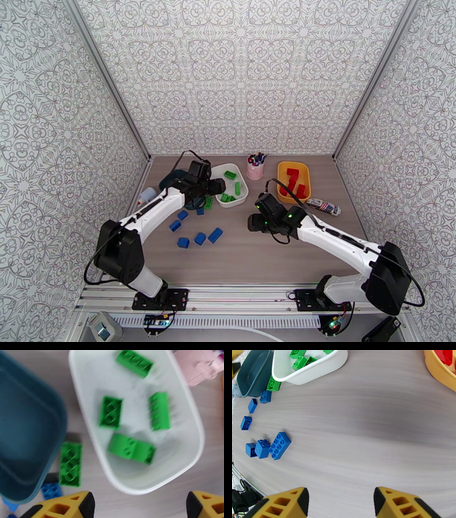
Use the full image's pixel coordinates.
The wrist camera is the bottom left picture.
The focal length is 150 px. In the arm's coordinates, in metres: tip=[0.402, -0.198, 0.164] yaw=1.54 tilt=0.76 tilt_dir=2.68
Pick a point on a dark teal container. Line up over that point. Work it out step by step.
Dark teal container: at (18, 430)
Spot straight below the gripper: (99, 476)
Offset right in the picture ≈ -0.141 m
Offset up in the picture ≈ 0.063 m
Picture right, in the arm's axes = (cos(yaw), sin(yaw)) = (cos(1.54), sin(1.54)) = (0.031, 1.000)
Picture up, in the arm's axes = (-sin(yaw), cos(yaw)) = (-1.000, 0.031)
Move = offset right × picture right + offset up × picture up = -0.141 × (0.031, 1.000) + 0.063 × (-1.000, 0.031) = (-0.067, -0.139) m
Goal = tip + move = (0.402, -0.198) + (-0.067, -0.139) = (0.335, -0.337) m
Distance to move = √((-0.067)² + (-0.139)²) = 0.154 m
Lined up to begin with (within 0.02 m)? 0.154 ≥ 0.02, so no
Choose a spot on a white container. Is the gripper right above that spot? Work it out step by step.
White container: at (189, 412)
Spot straight below the gripper: (99, 476)
Offset right in the picture ≈ 0.129 m
Offset up in the picture ≈ 0.103 m
Picture right, in the arm's axes = (cos(yaw), sin(yaw)) = (cos(1.54), sin(1.54)) = (0.031, 1.000)
Picture up, in the arm's axes = (-sin(yaw), cos(yaw)) = (-1.000, 0.031)
Move = offset right × picture right + offset up × picture up = 0.129 × (0.031, 1.000) + 0.103 × (-1.000, 0.031) = (-0.099, 0.132) m
Goal = tip + move = (0.402, -0.198) + (-0.099, 0.132) = (0.303, -0.066) m
Distance to move = √((-0.099)² + 0.132²) = 0.165 m
Lined up (within 0.02 m)? 0.165 ≥ 0.02, so no
